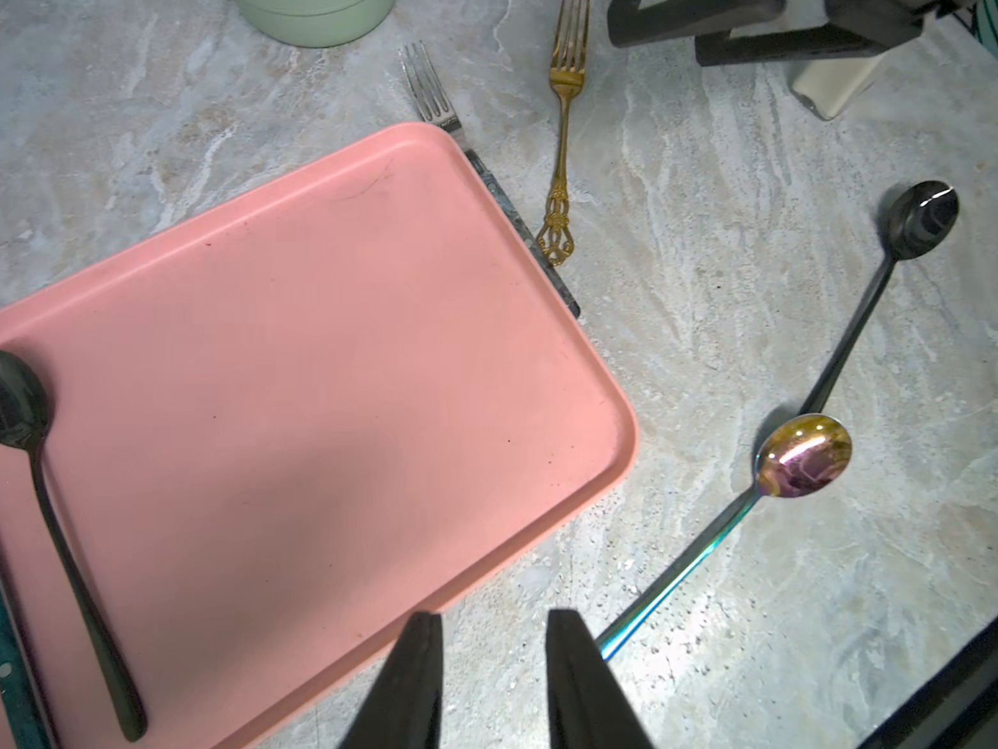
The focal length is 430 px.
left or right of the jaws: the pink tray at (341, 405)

left

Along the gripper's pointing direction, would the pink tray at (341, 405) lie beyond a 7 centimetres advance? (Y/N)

Y

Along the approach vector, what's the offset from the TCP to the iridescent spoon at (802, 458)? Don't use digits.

fourteen centimetres

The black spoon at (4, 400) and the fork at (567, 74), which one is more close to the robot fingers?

the black spoon

